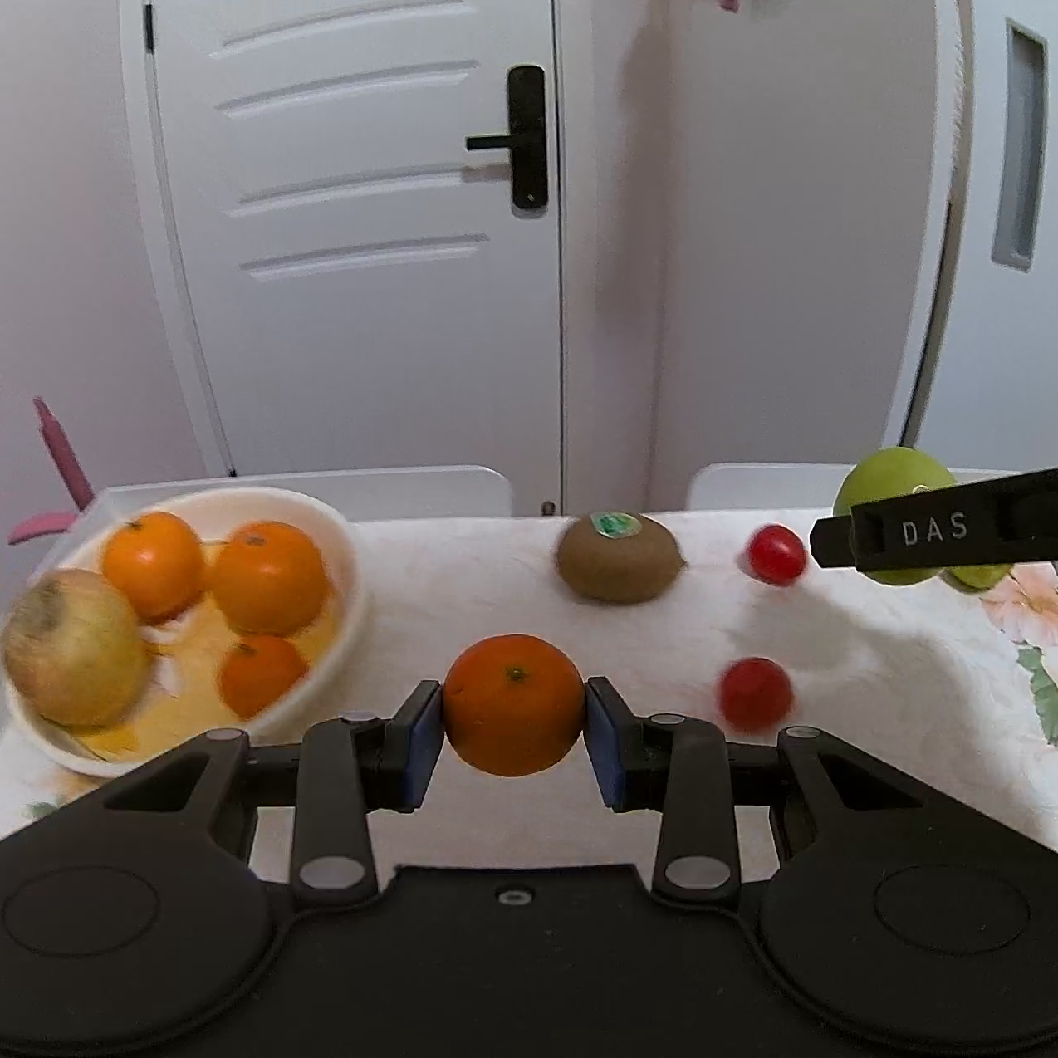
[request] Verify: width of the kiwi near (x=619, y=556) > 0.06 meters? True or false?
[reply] False.
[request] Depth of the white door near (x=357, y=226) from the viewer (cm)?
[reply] About 98.3 centimeters from the camera.
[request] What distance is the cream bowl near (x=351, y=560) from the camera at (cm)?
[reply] That's 28.4 centimeters.
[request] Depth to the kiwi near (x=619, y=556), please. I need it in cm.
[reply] I'd estimate 28.5 centimeters.
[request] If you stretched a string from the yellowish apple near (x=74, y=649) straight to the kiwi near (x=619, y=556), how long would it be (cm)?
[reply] It comes to 24.4 centimeters.
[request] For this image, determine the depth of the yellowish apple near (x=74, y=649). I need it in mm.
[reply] It's 202 millimeters away.
